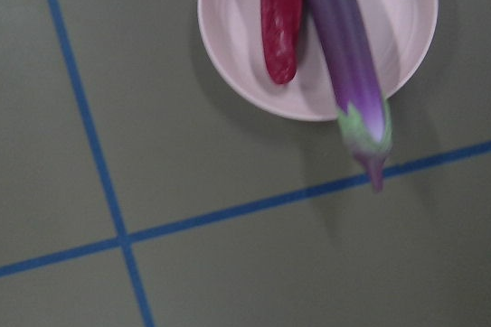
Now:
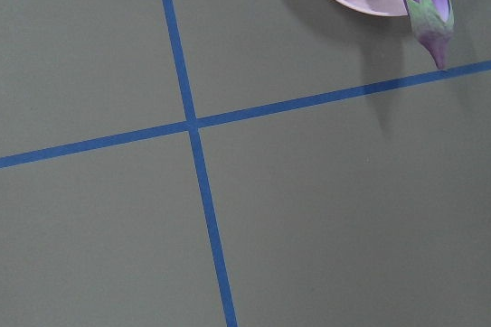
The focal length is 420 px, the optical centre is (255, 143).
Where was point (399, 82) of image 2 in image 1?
[346, 182]
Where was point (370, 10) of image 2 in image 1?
[305, 111]
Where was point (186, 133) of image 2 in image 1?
[118, 250]
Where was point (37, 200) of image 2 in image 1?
out of view
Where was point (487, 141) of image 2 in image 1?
[452, 243]
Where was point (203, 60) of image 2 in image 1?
[130, 171]
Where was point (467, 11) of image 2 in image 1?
[428, 91]
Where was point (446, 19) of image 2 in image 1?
[379, 138]
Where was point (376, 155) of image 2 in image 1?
[323, 265]
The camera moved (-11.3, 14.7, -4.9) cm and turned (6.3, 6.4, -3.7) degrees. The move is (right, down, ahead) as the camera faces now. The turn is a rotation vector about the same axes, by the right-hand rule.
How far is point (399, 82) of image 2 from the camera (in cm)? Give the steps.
Match in image 1: (346, 182)
Lens distortion: small
Without the rotation = (346, 182) rotated by (-6.3, -6.4, 3.7) degrees = (295, 232)
Parallax in y = 232 - 82 = 150 px
Pixels from centre = 232 - 143 = 89 px
Depth = (focal length * move down - pixels from centre * move ahead) / parallax = (420 * 14.7 - 89 * (-4.9)) / 150 = (6174 - (-436.1)) / 150 = 6610.1 / 150 = 44.1 cm
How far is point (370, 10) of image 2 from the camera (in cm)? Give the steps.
Match in image 1: (305, 111)
Lens distortion: small
Without the rotation = (305, 111) rotated by (-6.3, -6.4, 3.7) degrees = (258, 159)
Parallax in y = 159 - 10 = 149 px
Pixels from centre = 159 - 143 = 16 px
Depth = (focal length * move down - pixels from centre * move ahead) / parallax = (420 * 14.7 - 16 * (-4.9)) / 149 = (6174 - (-78.4)) / 149 = 6252.4 / 149 = 42.0 cm
